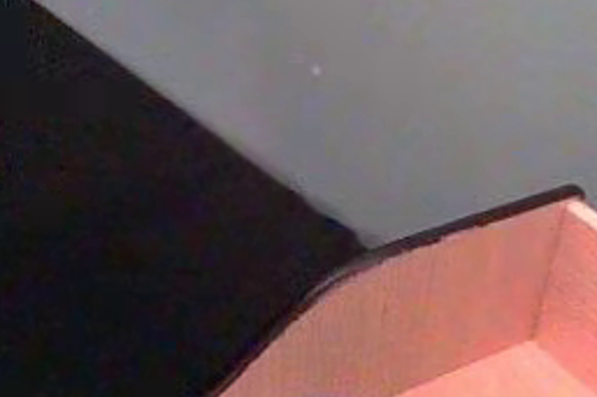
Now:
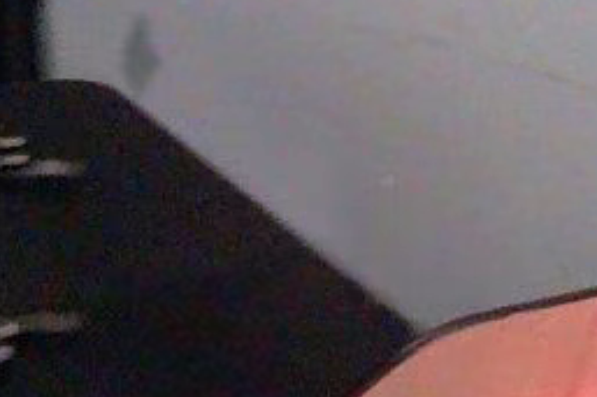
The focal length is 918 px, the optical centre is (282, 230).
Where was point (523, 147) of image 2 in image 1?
[466, 15]
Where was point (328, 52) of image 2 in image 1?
out of view
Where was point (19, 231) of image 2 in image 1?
out of view
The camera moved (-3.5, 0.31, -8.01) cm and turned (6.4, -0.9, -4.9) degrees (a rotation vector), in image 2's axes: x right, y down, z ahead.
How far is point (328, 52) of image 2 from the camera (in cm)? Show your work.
In image 1: out of view, so can't triangulate
Depth by eye ≈ 58.1 cm
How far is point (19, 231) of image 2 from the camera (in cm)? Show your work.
In image 1: out of view, so can't triangulate
Depth by eye ≈ 61.7 cm
